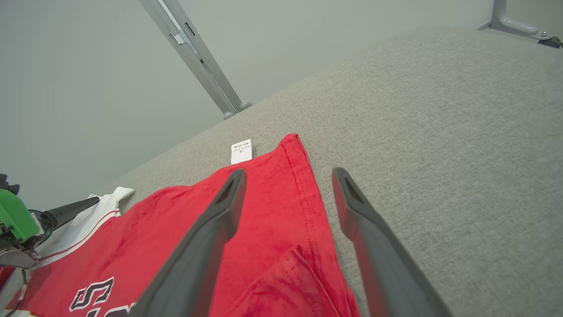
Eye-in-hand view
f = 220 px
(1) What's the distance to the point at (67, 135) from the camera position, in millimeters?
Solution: 578mm.
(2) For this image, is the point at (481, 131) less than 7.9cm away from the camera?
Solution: No.
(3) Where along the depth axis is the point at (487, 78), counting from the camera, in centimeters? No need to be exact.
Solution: 21cm.
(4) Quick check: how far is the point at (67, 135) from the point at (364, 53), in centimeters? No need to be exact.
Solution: 77cm.
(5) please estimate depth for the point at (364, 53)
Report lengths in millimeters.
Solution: 338mm.
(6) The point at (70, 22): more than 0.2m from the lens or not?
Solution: Yes.
